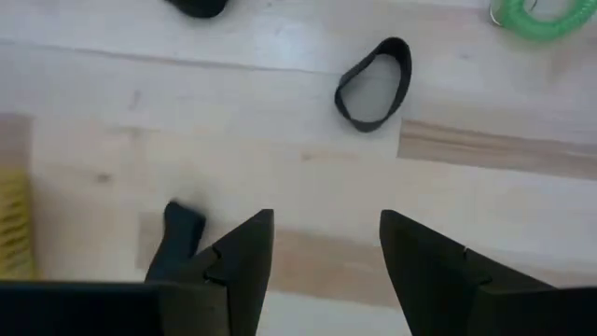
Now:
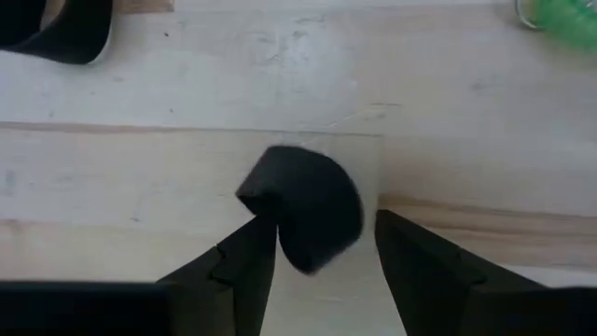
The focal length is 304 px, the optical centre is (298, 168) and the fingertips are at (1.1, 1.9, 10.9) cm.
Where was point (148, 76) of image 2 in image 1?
[254, 30]
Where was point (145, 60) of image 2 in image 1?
[253, 19]
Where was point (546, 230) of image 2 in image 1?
[503, 145]
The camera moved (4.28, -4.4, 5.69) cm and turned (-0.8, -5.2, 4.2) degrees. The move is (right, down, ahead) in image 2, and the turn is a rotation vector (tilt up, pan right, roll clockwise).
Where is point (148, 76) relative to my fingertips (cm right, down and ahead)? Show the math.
In image 1: (254, 30)
Lens distortion: small
With the camera's turn undone = (254, 30) rotated by (0.8, 5.2, -4.2) degrees = (272, 29)
Disparity in x = 272 − 148 = 124 px
Pixels from centre = 272 − 298 = -26 px
Depth = (focal length × move right − pixels from centre × move ahead) / disparity = (304 × 4.28 − (-26) × 5.69) / 124 = (1301.12 − (-147.94)) / 124 = 1449.06 / 124 = 11.7 cm
Right of the camera = (x − centre x) × depth / focal length = (148 − 298) × 11.7 / 304 = -5.8 cm
Down from the camera = (y − centre y) × depth / focal length = (76 − 168) × 11.7 / 304 = -3.5 cm
From the fingertips = (right, down, depth) − fingertips = (-5.8, -3.5, 11.7) − (1.1, 1.9, 10.9) = (-6.9, -5.4, 0.8) cm
Would the fingertips close on that exact spot? no
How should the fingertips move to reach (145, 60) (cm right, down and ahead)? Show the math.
In image 1: (253, 19)
Lens distortion: small
With the camera's turn undone = (253, 19) rotated by (0.8, 5.2, -4.2) degrees = (270, 18)
Disparity in x = 270 − 145 = 125 px
Pixels from centre = 270 − 298 = -28 px
Depth = (focal length × move right − pixels from centre × move ahead) / disparity = (304 × 4.28 − (-28) × 5.69) / 125 = (1301.12 − (-159.32)) / 125 = 1460.44 / 125 = 11.7 cm
Right of the camera = (x − centre x) × depth / focal length = (145 − 298) × 11.7 / 304 = -5.9 cm
Down from the camera = (y − centre y) × depth / focal length = (60 − 168) × 11.7 / 304 = -4.2 cm
From the fingertips = (right, down, depth) − fingertips = (-5.9, -4.2, 11.7) − (1.1, 1.9, 10.9) = (-7.0, -6.1, 0.8) cm
Would the fingertips close on that exact spot? no
